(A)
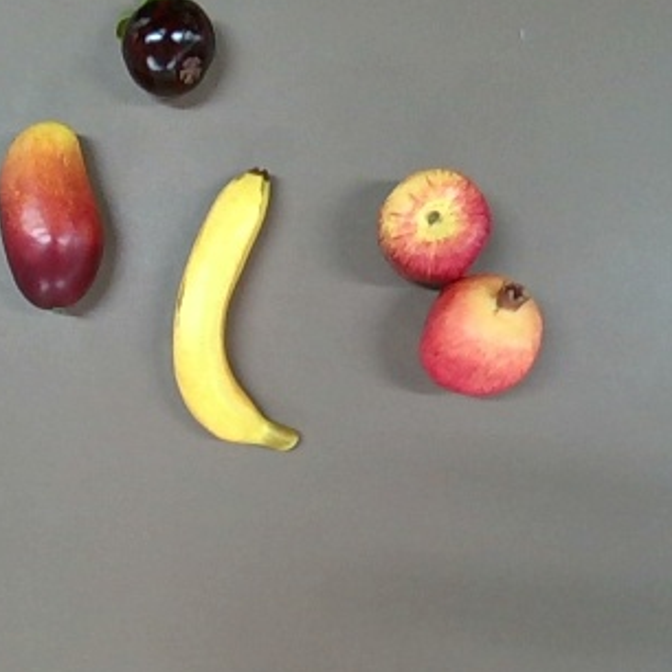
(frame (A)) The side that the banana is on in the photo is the left.
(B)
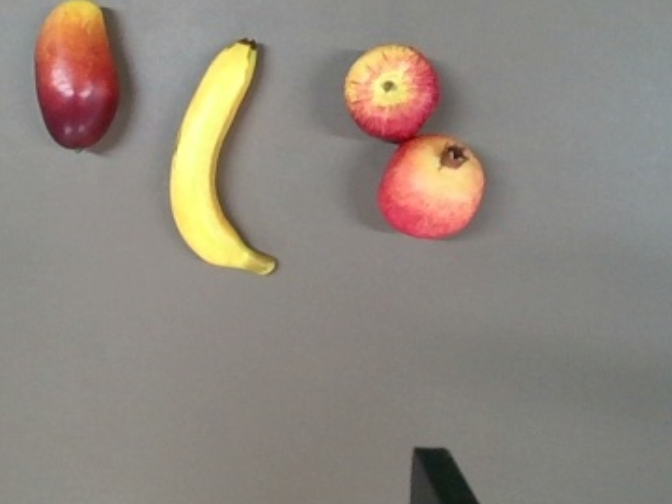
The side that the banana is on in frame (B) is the left.
